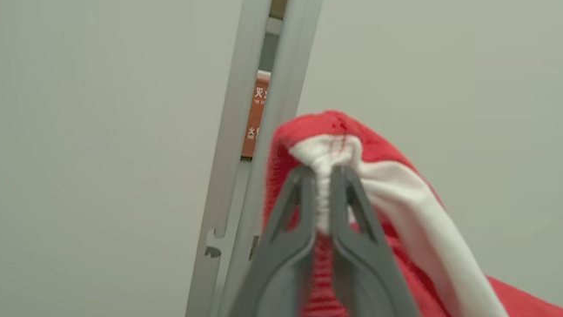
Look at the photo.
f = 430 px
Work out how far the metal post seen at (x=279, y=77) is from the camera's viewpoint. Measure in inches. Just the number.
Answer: 19.3
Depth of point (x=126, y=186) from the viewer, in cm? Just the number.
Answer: 47.2
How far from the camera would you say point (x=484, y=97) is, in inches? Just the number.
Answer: 23.4
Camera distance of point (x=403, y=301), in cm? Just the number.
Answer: 6.6
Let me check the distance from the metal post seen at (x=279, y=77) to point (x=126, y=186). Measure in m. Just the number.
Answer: 0.208
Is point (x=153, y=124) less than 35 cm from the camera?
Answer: No
